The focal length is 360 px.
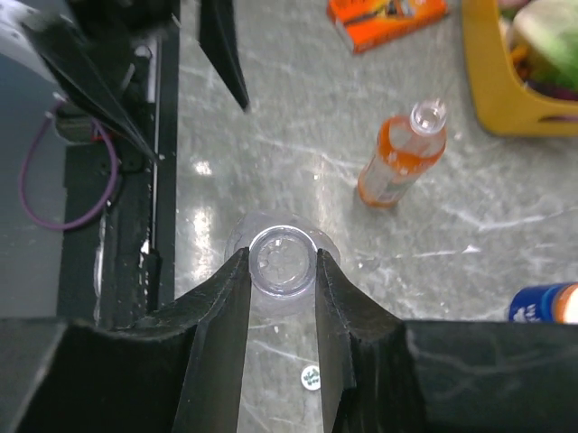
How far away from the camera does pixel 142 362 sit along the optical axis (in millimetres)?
47

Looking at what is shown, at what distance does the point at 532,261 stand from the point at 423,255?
15.8 centimetres

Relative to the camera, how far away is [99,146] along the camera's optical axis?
0.523 m

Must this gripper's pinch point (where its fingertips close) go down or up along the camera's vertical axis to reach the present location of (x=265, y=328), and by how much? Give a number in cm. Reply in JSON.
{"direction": "down", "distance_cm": 13.2}

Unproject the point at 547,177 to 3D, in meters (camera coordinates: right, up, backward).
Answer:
(0.385, 0.057, -0.537)

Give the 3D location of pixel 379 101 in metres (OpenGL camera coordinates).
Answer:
(0.134, 0.180, -0.564)

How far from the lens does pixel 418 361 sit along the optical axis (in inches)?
1.23

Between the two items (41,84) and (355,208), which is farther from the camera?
(41,84)

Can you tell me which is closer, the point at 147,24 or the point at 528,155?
the point at 147,24

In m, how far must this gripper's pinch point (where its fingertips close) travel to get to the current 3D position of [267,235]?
0.013

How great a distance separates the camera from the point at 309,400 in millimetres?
445

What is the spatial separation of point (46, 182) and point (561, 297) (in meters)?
0.686

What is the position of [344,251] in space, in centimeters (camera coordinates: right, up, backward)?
(6.8, -5.2, -49.8)

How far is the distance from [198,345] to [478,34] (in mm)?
624

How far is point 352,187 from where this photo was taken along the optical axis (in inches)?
20.65

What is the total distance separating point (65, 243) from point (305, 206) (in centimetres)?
33.9

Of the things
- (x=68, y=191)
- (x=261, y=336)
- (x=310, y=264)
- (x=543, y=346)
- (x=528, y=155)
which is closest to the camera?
(x=543, y=346)

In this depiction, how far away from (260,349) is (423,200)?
31.0cm

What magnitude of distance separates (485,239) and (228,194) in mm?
376

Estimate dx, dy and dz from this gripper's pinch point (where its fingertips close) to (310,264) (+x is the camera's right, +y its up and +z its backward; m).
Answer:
(0.011, -0.003, -0.001)

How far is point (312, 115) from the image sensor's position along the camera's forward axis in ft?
1.821

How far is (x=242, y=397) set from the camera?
444 mm

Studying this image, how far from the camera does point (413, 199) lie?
20.52 inches

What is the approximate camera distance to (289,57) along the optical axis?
22.97 inches

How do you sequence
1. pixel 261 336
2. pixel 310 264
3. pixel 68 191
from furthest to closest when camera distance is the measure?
1. pixel 68 191
2. pixel 261 336
3. pixel 310 264

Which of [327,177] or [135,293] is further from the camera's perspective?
[327,177]

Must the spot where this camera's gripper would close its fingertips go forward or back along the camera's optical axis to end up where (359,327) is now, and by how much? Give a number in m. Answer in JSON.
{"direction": "back", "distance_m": 0.078}
